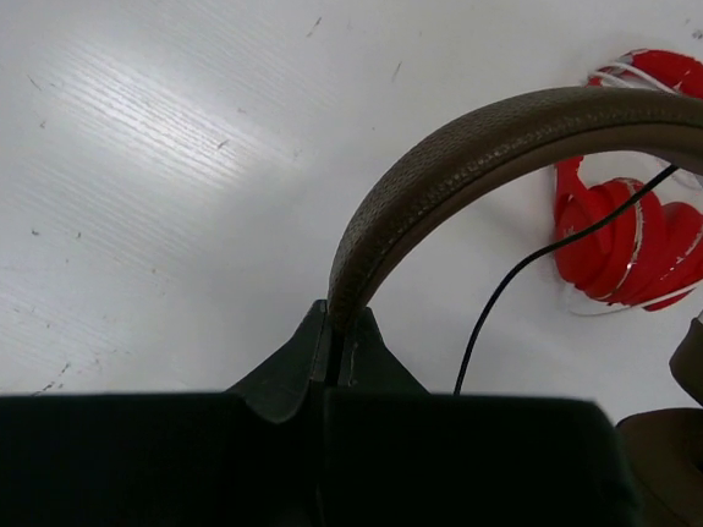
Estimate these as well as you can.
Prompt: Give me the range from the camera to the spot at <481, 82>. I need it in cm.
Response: Estimated at 35.5 centimeters.

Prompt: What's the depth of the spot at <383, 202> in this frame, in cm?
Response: About 11.5 centimeters.

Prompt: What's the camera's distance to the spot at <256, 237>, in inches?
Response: Roughly 13.4 inches.

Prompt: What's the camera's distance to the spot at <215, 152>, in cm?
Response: 32.5 centimeters from the camera.

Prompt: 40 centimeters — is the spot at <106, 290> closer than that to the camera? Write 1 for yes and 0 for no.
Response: 1

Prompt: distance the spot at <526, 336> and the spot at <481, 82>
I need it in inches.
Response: Estimated: 8.1 inches.

